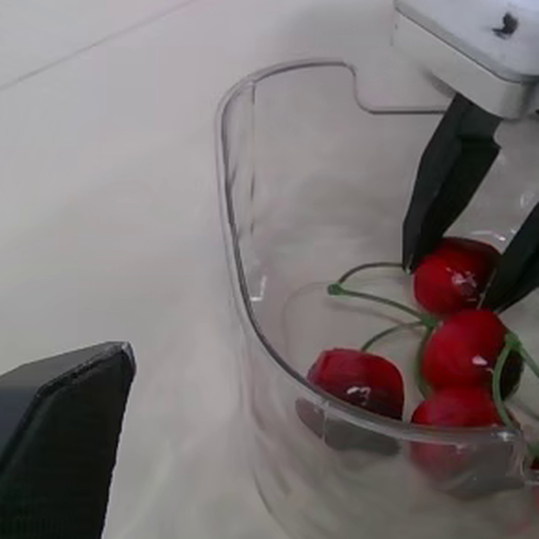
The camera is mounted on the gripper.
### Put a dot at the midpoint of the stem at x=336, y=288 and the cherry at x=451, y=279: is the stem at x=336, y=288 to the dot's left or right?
left

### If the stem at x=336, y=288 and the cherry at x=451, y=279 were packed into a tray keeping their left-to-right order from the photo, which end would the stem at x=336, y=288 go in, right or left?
left

